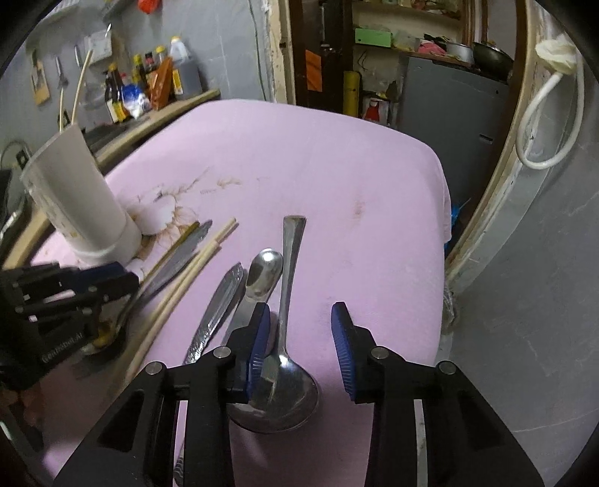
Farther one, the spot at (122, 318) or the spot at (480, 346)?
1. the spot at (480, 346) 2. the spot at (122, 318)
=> 1
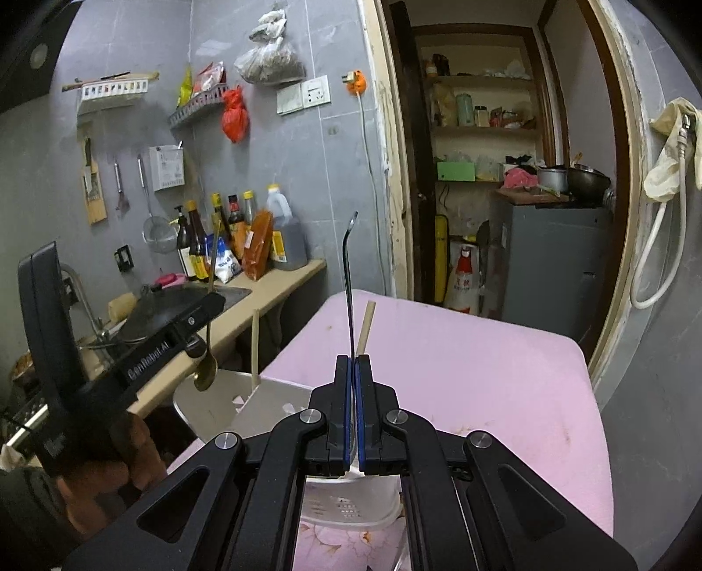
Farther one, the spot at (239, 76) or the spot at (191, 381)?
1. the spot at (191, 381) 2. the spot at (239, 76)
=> 2
